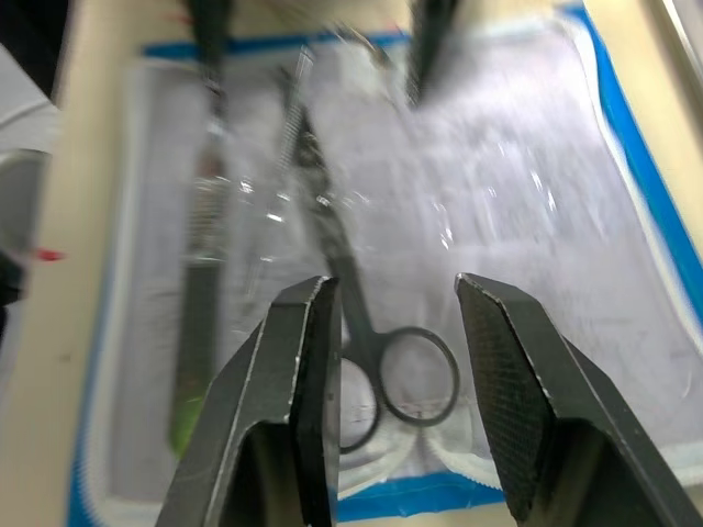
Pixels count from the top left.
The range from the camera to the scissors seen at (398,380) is 12.0 centimetres.
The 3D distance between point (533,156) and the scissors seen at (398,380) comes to 8.9 centimetres.
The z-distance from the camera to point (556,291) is 12.8 centimetres.
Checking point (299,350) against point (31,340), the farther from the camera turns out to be point (31,340).
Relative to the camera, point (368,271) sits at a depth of 13.2 centimetres.
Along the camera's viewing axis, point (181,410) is 11.7 centimetres out.
